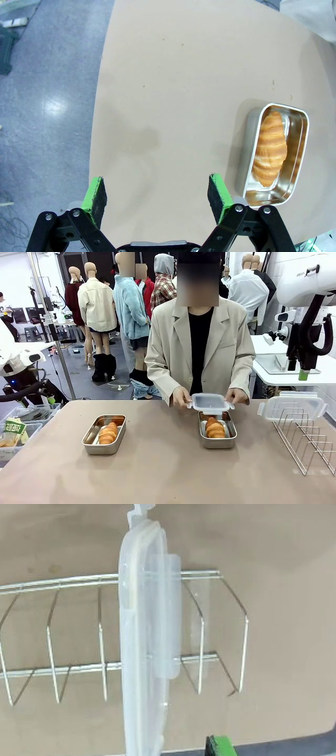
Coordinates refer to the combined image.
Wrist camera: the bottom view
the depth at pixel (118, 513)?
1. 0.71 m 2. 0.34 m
2
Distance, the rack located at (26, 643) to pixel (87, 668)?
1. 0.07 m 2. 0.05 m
1
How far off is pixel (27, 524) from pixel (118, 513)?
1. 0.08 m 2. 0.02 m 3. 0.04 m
1
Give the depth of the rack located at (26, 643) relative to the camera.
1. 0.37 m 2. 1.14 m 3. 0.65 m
1
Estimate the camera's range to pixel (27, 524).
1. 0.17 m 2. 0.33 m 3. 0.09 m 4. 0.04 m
2
